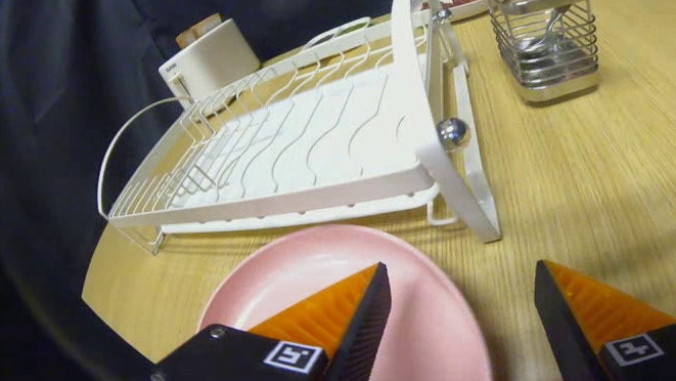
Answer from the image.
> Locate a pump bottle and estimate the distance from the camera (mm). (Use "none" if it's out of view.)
none
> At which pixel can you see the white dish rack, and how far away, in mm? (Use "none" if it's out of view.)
[304, 146], 348mm
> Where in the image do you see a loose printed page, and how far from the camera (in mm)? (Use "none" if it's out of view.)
none
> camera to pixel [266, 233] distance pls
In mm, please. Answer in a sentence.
Along the camera's viewing axis, pixel [266, 233] is 286mm out.
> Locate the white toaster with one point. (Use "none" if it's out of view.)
[208, 53]
